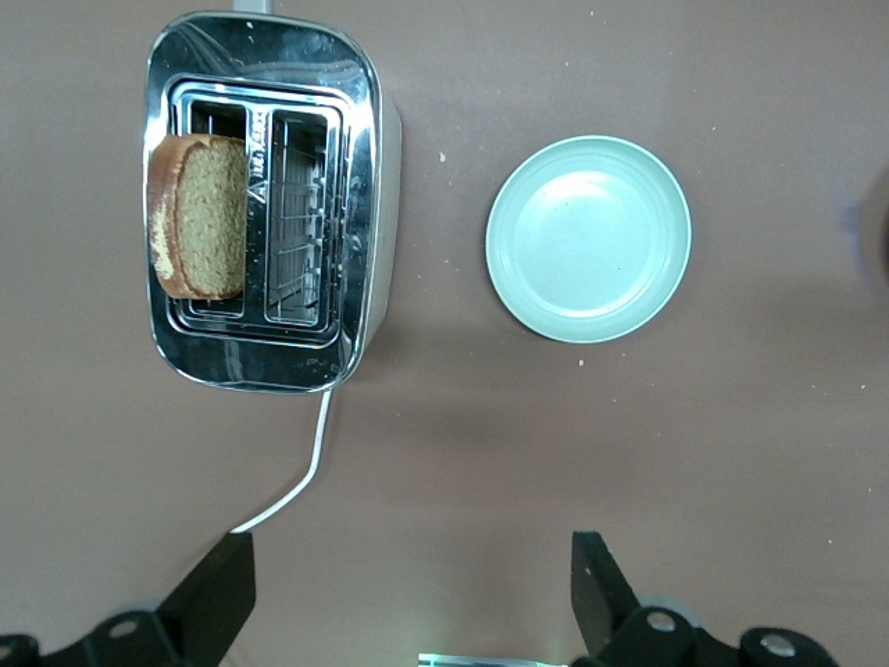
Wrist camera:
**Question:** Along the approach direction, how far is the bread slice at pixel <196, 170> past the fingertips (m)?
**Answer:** roughly 0.171 meters

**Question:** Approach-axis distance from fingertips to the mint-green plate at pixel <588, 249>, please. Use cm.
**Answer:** roughly 38.5 centimeters

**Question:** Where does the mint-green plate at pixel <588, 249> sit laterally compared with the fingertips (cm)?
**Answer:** 14.9 centimeters to the right

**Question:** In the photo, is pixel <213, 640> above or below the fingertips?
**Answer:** below

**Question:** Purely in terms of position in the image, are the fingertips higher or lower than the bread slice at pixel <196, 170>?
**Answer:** lower

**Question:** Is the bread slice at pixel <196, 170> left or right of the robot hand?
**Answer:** left

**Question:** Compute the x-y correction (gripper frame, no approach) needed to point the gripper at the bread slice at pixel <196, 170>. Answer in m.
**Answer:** 0.142 meters to the left, then 0.150 meters up

